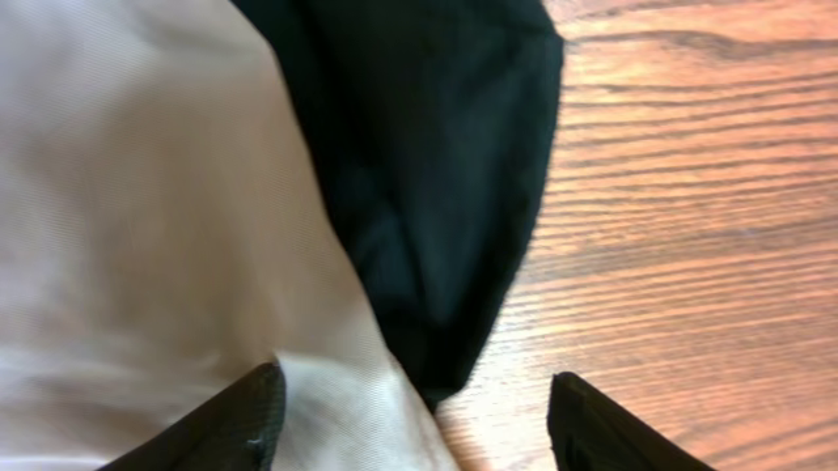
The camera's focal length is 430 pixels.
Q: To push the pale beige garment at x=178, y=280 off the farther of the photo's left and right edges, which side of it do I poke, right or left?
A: left
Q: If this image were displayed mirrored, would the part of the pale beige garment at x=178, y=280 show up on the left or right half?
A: right
